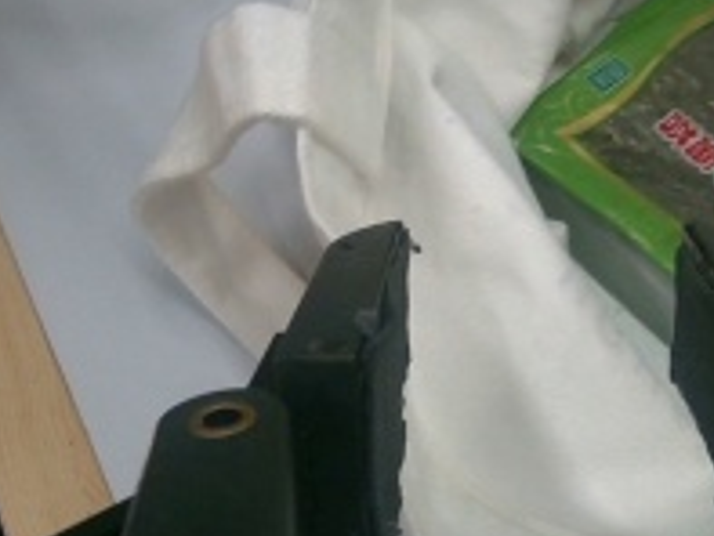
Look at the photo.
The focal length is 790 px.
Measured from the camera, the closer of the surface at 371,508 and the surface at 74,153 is the surface at 371,508.
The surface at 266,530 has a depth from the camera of 5.7cm.
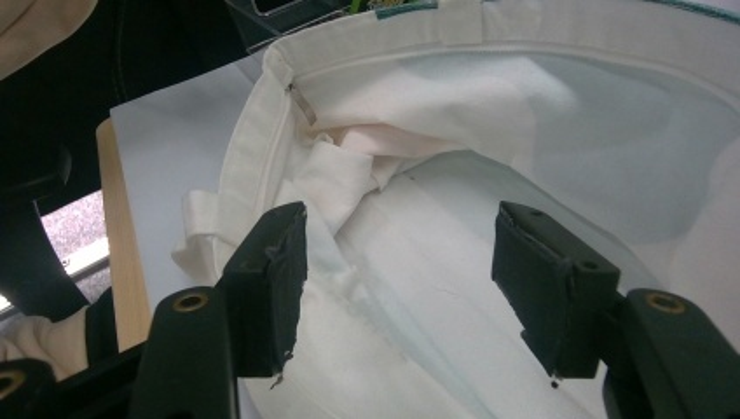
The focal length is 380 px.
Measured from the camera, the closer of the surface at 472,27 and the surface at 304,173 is the surface at 472,27.
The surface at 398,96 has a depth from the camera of 24.2cm.
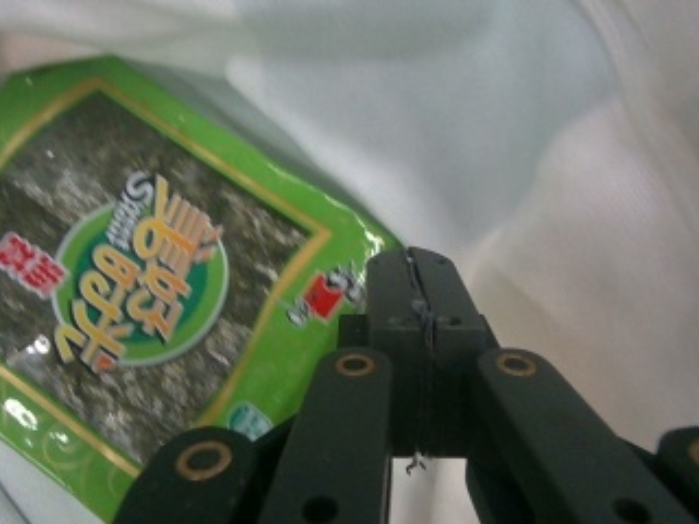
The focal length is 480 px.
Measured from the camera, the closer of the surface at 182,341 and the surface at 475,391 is the surface at 475,391.
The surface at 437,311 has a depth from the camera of 8.3cm.
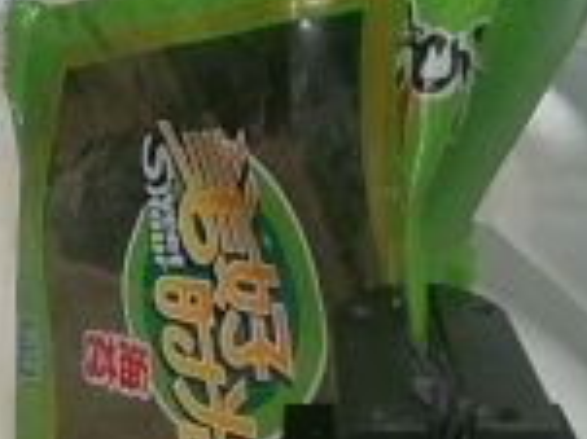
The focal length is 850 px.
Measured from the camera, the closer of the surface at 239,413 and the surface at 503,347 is the surface at 503,347.
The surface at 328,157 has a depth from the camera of 11.4cm.
